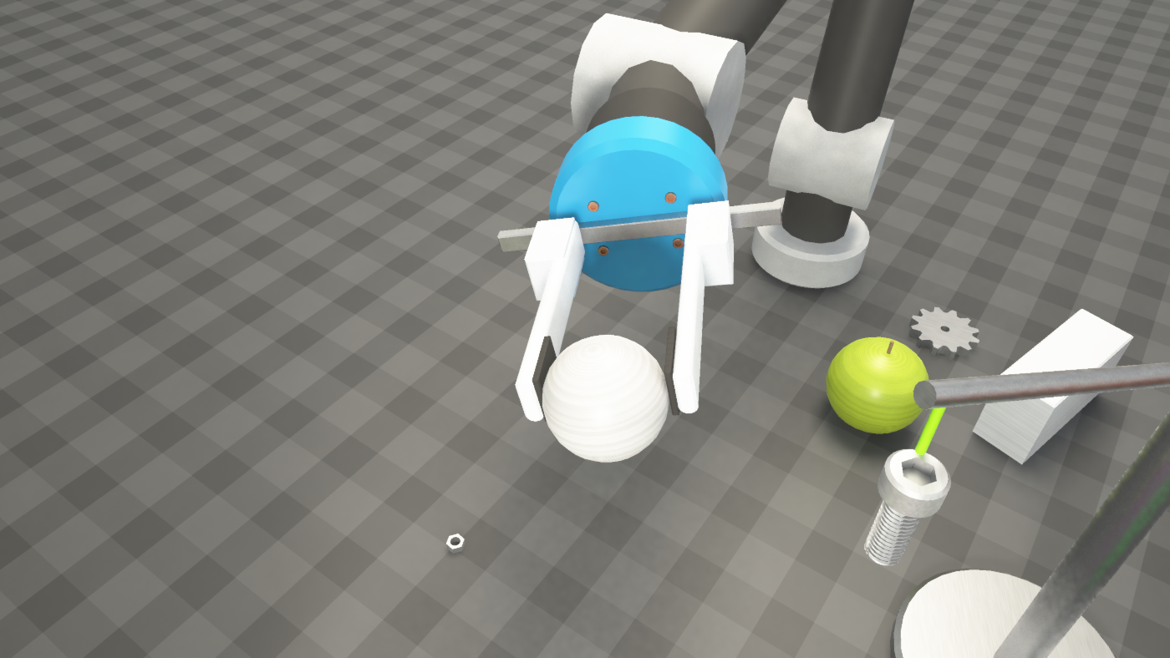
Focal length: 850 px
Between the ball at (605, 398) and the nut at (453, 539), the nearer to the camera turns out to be the ball.
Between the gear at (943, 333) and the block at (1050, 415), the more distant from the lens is the gear.
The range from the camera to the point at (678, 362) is eleven inches.
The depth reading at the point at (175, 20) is forty-three inches.
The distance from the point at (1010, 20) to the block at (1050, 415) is thirty-one inches.
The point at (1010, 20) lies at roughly forty-four inches from the camera.
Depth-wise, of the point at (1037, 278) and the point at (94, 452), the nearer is the point at (94, 452).
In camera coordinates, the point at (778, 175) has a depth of twenty-six inches.
